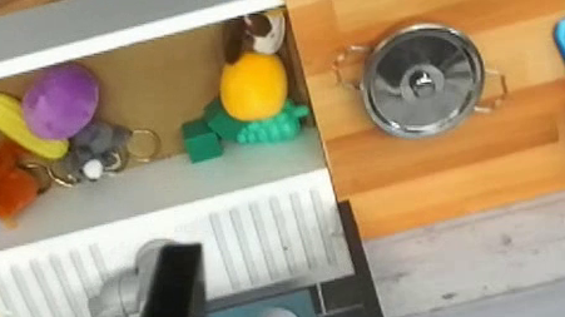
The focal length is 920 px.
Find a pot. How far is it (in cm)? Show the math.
Location: (422, 84)
Opposite edges: (363, 101), (482, 59)
Size in the image = sqrt((482 - 363)^2 + (101 - 59)^2) = 126 px
True size ≈ 9.8 cm
Depth = focal length * true size / size in the image = 920 * 9.8 / 126 = 71.6 cm
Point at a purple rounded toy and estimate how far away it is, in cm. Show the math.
Location: (60, 97)
Opposite edges: (31, 131), (90, 72)
Size in the image = sqrt((90 - 31)^2 + (131 - 72)^2) = 83 px
True size ≈ 7.4 cm
Depth = focal length * true size / size in the image = 920 * 7.4 / 83 = 82.0 cm
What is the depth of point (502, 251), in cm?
77.0
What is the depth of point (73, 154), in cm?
87.1
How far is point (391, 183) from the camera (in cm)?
80.4
